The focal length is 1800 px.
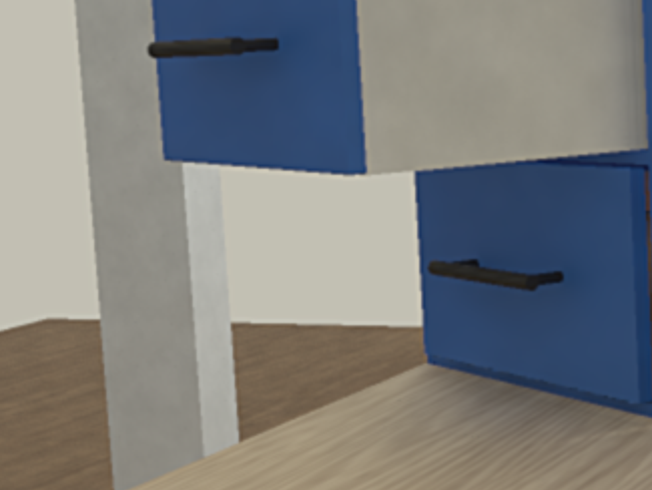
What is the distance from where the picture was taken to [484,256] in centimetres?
130.0

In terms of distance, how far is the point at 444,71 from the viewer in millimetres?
1069

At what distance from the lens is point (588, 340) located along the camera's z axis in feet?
3.920

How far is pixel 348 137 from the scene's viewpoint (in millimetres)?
1040

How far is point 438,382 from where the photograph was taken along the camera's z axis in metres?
1.333

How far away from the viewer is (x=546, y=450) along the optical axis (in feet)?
3.584

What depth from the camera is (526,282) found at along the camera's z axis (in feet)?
3.910
